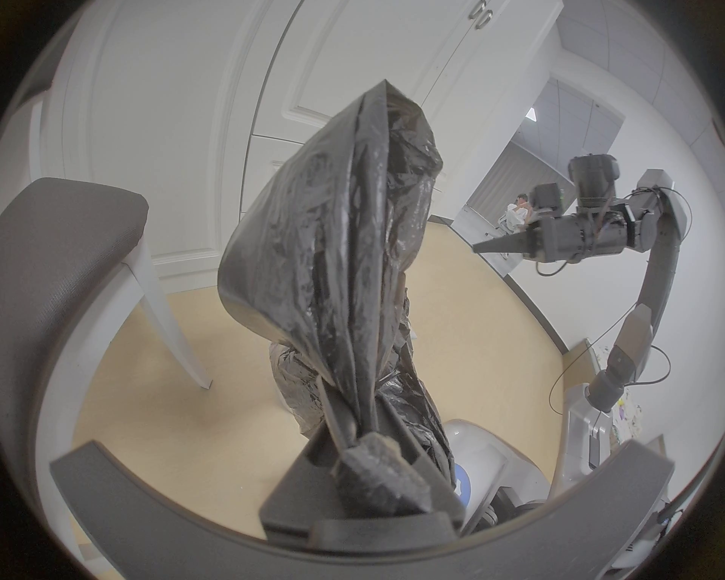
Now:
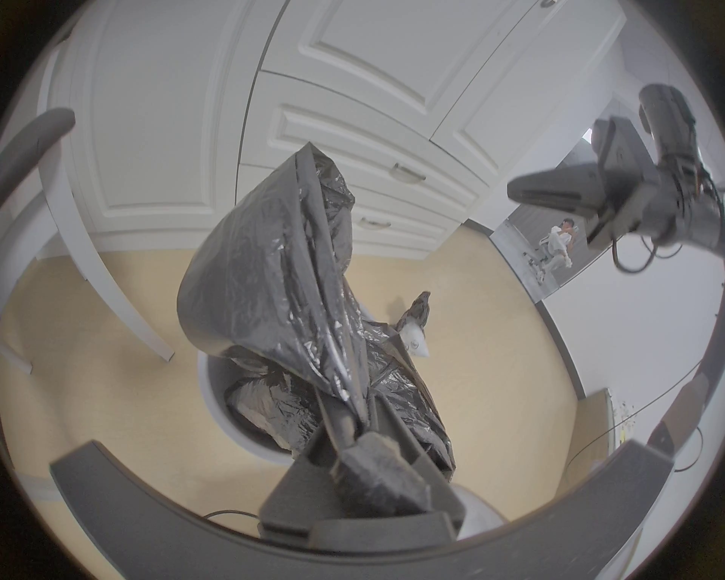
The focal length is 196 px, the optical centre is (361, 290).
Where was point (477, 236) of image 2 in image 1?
[439, 227]
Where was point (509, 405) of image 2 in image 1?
[495, 368]
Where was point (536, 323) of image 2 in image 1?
[507, 295]
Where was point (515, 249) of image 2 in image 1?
[476, 232]
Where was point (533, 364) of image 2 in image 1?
[510, 331]
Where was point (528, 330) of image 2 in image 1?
[499, 303]
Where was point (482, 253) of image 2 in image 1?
[446, 243]
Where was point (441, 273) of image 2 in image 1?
[412, 268]
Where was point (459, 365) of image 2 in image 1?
[443, 342]
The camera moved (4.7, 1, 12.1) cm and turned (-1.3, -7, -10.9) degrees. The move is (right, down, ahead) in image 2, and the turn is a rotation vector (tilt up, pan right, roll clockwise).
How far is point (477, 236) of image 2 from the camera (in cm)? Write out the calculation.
Match in image 1: (439, 227)
Lens distortion: too large to triangulate
Estimated depth ≈ 177.9 cm
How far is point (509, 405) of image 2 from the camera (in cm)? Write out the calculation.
Match in image 1: (495, 368)
Lens distortion: too large to triangulate
Estimated depth ≈ 65.4 cm
